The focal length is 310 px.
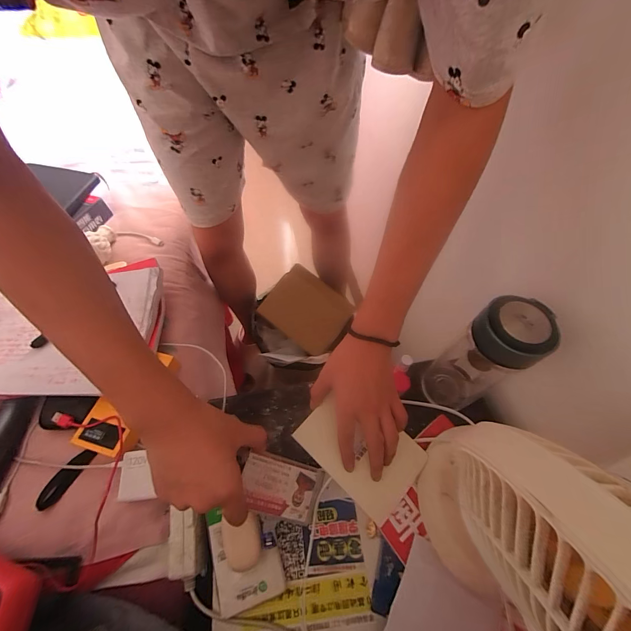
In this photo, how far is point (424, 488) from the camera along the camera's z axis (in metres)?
0.380

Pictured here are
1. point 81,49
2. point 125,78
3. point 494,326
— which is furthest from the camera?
point 81,49

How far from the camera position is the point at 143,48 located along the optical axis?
365 mm

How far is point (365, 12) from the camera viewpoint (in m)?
0.315

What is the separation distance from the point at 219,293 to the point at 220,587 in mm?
549

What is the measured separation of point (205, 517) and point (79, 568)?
0.512 ft

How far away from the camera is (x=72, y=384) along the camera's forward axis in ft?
1.355

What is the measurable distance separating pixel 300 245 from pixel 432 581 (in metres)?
1.991

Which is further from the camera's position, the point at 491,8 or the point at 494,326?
the point at 494,326

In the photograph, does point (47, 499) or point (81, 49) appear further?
point (81, 49)

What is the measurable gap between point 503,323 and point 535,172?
0.226 meters

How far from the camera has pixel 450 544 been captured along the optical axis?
349mm

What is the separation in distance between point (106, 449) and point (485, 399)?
20.26 inches

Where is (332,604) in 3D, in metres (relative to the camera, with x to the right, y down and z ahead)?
(0.018, 0.320, 0.342)

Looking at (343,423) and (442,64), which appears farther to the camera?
(343,423)

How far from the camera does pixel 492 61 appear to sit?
20.9cm

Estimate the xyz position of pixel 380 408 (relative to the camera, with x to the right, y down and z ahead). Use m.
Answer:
(0.073, 0.105, 0.350)

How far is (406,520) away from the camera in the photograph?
1.201 ft

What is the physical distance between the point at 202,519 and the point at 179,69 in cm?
55.8

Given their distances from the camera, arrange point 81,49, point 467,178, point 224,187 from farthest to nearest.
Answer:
point 81,49, point 224,187, point 467,178

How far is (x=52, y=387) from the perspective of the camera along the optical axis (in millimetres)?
413

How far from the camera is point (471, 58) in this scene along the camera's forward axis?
20.9cm

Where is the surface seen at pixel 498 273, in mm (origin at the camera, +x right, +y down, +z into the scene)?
(257, -60, 437)
